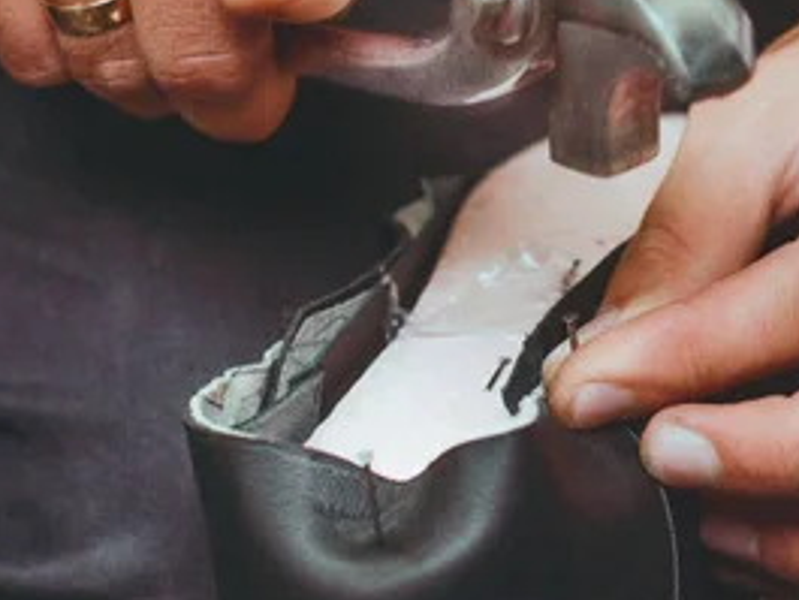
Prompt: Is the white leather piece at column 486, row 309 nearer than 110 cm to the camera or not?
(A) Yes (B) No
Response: A

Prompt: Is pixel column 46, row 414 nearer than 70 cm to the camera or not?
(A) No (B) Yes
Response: B

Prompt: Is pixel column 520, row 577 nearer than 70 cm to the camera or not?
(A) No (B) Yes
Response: B

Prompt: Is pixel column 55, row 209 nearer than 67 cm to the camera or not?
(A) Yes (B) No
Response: A

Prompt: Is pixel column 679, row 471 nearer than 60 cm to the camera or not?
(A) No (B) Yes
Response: B

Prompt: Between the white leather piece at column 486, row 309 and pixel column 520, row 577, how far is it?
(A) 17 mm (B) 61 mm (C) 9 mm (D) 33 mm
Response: B

